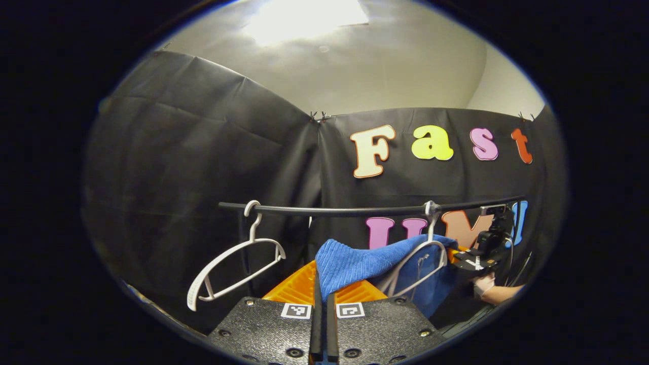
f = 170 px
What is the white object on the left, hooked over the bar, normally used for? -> Hanging up clothes
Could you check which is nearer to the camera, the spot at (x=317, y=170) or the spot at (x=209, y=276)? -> The spot at (x=209, y=276).
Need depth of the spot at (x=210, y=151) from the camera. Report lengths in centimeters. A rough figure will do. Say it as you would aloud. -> Forty-five centimetres.
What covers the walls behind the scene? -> Black sheeting
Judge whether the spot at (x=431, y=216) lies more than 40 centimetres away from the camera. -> No.
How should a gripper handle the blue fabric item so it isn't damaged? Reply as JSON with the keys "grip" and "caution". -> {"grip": "pinch a fold of the fabric gently", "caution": "avoid pulling hard, as it may stretch or snag"}
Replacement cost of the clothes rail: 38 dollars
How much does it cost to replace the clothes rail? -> 38 dollars
